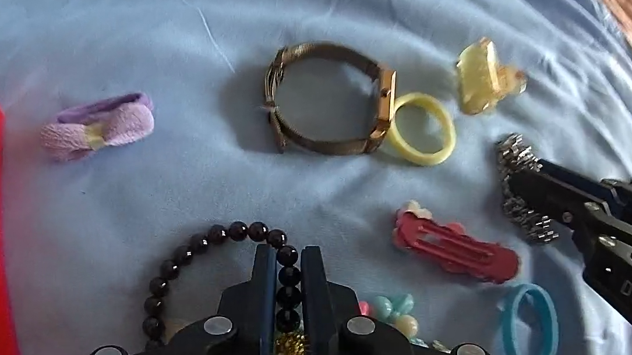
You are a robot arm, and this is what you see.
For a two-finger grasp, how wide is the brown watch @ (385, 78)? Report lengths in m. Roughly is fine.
0.06 metres
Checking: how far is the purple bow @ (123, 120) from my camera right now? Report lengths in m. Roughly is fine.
0.12 metres
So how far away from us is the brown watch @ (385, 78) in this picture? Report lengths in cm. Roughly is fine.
15 centimetres
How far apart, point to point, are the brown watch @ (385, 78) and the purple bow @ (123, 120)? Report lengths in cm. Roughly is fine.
11 centimetres
